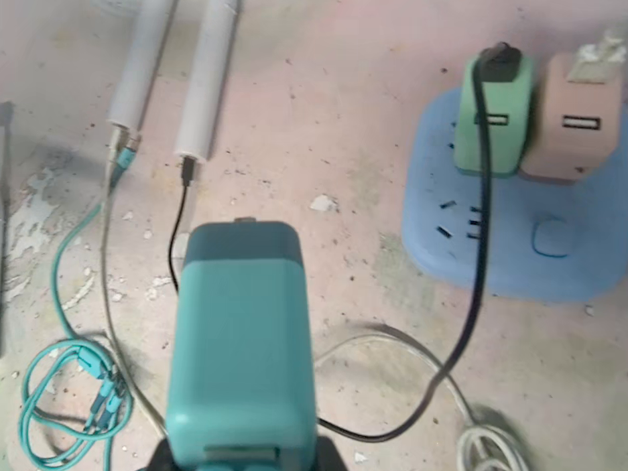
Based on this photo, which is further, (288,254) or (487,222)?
(487,222)

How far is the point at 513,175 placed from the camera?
0.237m

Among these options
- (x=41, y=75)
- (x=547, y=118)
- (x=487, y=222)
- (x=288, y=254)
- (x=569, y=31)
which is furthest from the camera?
(x=41, y=75)

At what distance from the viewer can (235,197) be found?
305mm

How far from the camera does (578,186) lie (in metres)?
0.231

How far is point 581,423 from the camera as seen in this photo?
24.5 cm

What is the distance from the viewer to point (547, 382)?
0.821ft

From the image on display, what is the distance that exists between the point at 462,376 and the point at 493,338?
25 millimetres

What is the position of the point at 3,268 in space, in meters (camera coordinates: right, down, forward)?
(-0.261, 0.027, 0.344)

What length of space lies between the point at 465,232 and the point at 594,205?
0.054 meters

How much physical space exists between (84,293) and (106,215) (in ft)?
0.188

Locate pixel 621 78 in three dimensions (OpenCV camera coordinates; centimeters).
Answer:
(11.5, -5.8, 19.4)

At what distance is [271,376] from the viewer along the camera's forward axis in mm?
75

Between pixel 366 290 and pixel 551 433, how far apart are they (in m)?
0.104

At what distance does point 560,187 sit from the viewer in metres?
0.233

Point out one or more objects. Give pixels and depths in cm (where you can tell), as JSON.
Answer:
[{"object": "blue strip", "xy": [518, 213], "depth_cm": 23.6}, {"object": "teal charger", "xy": [240, 311]}]

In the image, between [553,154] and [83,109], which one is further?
[83,109]

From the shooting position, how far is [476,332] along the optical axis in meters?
0.261
